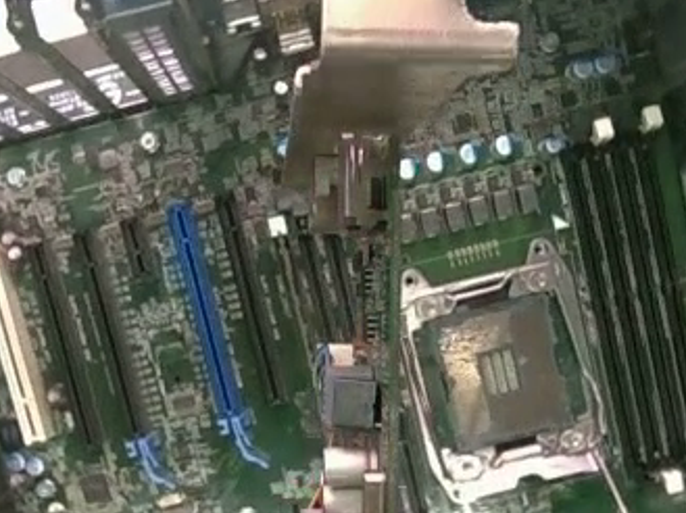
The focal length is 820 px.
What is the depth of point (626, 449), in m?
0.351
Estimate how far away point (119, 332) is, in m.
0.349
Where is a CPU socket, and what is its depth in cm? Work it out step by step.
Position in the image: (503, 397)
Edges: (477, 277), (524, 476)
Size in the image = sqrt((524 - 477)^2 + (476 - 277)^2) = 204 px
Physical size ≈ 8.6 cm
Distance from the camera = focal length * physical size / size in the image = 820 * 8.6 / 204 = 34.6 cm
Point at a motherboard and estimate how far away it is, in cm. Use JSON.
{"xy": [142, 318], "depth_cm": 35.0}
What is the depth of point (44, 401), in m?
0.350
